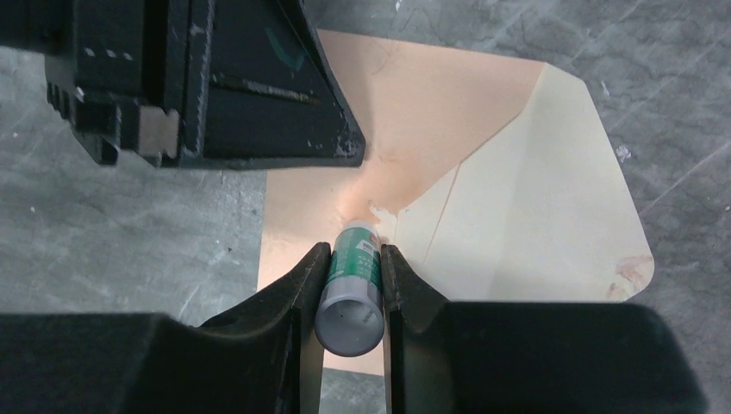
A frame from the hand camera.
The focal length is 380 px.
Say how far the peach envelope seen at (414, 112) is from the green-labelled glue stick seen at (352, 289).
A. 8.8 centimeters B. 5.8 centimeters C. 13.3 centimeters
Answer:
A.
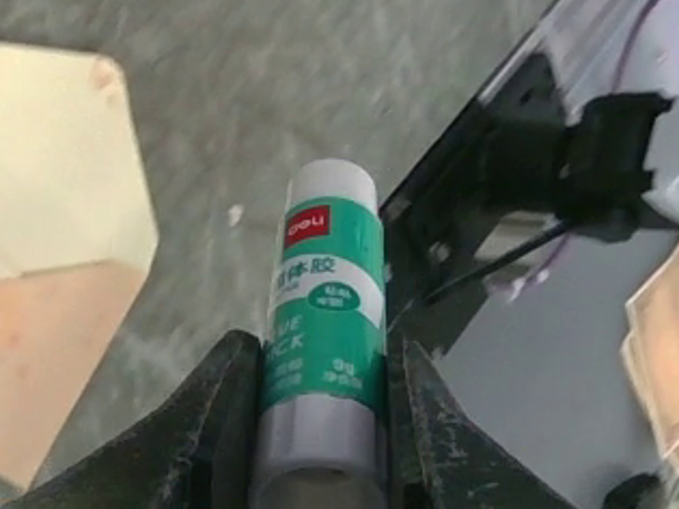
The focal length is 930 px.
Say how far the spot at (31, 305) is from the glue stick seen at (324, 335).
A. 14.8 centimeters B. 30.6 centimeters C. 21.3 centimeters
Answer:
B.
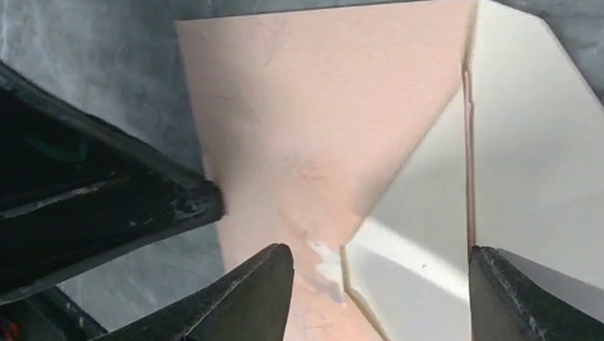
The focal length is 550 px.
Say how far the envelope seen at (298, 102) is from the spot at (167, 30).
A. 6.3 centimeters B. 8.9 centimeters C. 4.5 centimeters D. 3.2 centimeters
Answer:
A.
